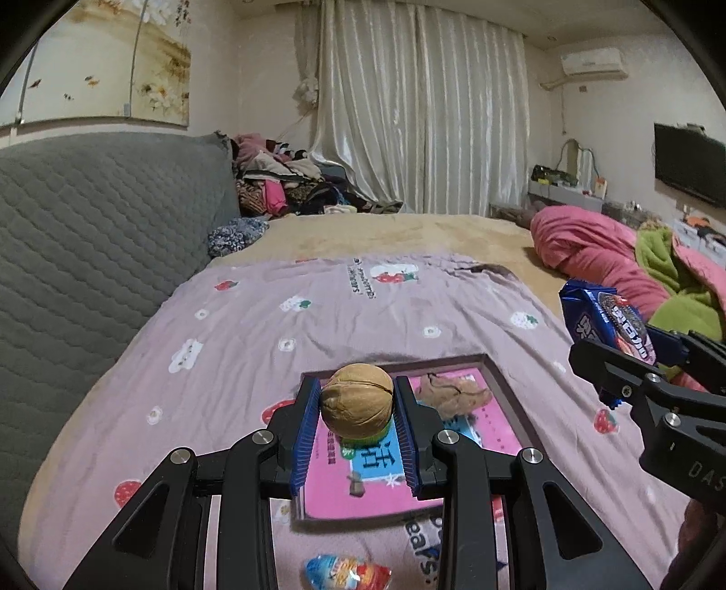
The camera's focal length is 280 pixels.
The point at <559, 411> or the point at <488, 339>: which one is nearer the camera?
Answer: point at <559, 411>
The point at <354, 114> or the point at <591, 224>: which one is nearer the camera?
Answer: point at <591, 224>
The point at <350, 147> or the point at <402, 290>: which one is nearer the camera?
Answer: point at <402, 290>
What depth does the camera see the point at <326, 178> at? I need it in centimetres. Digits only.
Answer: 198.8
